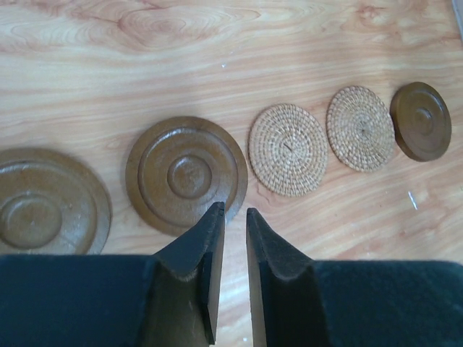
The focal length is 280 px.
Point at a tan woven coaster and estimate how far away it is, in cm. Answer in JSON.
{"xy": [288, 144], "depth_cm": 30.0}
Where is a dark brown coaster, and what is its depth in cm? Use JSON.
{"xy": [187, 164], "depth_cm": 25.5}
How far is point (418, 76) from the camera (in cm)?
40.2
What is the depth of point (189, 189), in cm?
25.3
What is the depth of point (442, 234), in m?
0.384
